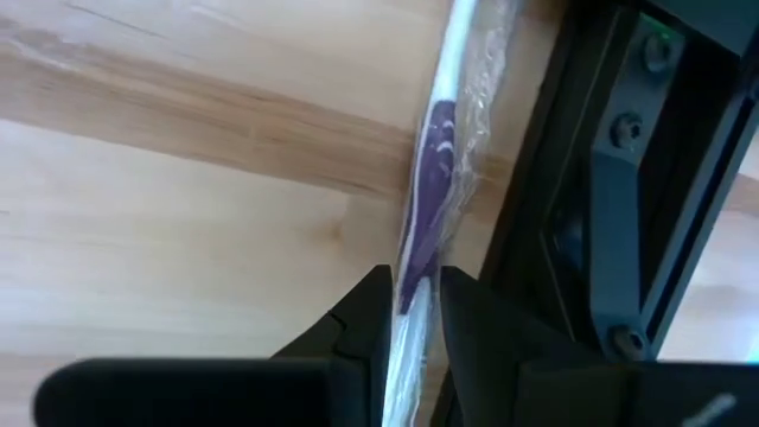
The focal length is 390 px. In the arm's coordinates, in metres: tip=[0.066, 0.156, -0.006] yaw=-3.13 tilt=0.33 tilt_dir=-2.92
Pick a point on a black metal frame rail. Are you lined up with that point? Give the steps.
Black metal frame rail: at (593, 214)
Going straight down, the gripper lands at: (410, 275)
Gap right in the picture ≈ 0.038 m
Gap up in the picture ≈ 0.022 m
Picture right, in the arm's axes = (cos(yaw), sin(yaw)) = (cos(-3.13), sin(-3.13)) = (-1.000, -0.012)
Picture up, in the arm's axes = (-sin(yaw), cos(yaw)) = (0.012, -1.000)
Move = gap right · picture right + gap up · picture up = 0.038 · (-1.000, -0.012) + 0.022 · (0.012, -1.000) = (-0.038, -0.022) m
Goal = tip + move = (0.066, 0.156) + (-0.038, -0.022) = (0.028, 0.134) m
Length of the move = √((-0.038)² + (-0.022)²) = 0.044 m
Lined up (within 0.02 m)? 0.044 ≥ 0.02, so no
